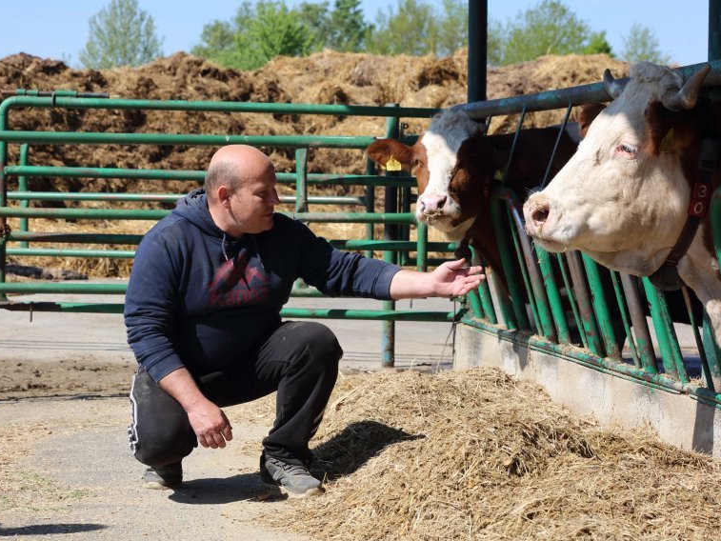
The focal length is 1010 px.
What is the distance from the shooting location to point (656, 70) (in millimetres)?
3333

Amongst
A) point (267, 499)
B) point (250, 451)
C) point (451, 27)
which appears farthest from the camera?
point (451, 27)

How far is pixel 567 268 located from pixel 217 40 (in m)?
65.1

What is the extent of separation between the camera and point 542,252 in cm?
471

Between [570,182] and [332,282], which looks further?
[332,282]

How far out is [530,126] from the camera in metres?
17.1

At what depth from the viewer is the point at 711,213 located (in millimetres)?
3320

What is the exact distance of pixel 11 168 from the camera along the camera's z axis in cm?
638

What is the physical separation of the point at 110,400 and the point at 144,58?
50.4 m

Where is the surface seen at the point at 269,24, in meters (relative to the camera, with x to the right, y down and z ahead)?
(-4.15, -11.17, 45.73)

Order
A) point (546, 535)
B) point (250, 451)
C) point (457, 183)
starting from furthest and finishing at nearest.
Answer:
point (457, 183)
point (250, 451)
point (546, 535)

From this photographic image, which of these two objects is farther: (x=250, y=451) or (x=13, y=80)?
(x=13, y=80)

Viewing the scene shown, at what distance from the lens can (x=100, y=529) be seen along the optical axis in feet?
11.3

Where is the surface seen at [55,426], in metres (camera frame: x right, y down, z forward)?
(-1.54, 0.79, 5.09)

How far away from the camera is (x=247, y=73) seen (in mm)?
18724

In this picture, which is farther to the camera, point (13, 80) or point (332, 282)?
point (13, 80)

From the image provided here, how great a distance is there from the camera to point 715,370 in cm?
380

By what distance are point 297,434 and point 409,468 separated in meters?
0.54

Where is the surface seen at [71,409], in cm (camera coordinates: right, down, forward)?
(-158, 76, 552)

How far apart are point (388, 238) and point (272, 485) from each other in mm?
3168

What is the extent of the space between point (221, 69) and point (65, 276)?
289 inches

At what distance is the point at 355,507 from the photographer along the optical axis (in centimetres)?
350

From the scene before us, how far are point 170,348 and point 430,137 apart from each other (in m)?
2.61
